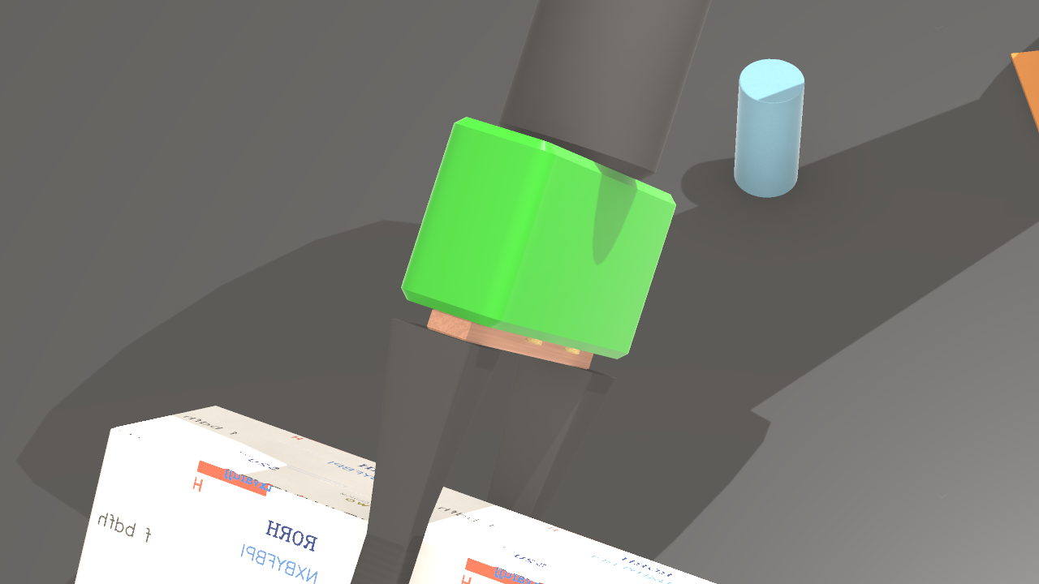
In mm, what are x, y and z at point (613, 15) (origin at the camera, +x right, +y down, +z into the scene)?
(27, -81, 919)

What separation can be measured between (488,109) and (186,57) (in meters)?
0.133

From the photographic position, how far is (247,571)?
3.051 feet

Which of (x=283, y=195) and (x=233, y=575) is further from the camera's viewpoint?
(x=283, y=195)

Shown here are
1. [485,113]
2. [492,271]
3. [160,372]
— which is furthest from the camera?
[485,113]

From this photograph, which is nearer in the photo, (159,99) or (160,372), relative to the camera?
(160,372)

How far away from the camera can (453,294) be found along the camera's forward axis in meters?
0.886

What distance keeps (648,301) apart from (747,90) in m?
0.092

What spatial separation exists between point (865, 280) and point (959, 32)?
0.154 m

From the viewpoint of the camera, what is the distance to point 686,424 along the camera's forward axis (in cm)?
119.8

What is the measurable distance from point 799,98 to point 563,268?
1.156 feet

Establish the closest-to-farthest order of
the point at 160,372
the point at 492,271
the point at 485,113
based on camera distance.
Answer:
the point at 492,271, the point at 160,372, the point at 485,113

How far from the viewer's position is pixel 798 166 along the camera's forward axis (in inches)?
50.54

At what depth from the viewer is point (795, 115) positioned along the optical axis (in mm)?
1253

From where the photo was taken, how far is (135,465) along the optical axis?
0.942 metres

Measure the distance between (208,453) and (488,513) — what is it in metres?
0.087

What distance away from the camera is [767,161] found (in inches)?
49.84

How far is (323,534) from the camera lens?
91.9 centimetres

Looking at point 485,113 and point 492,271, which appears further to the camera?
point 485,113

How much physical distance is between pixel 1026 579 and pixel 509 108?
32.4 centimetres

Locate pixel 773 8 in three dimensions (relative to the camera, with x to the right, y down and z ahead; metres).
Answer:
(0.109, -0.122, 1.360)

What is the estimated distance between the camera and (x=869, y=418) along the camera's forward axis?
119.9 centimetres

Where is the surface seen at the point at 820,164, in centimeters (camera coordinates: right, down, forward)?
(12.3, -5.2, 129.4)
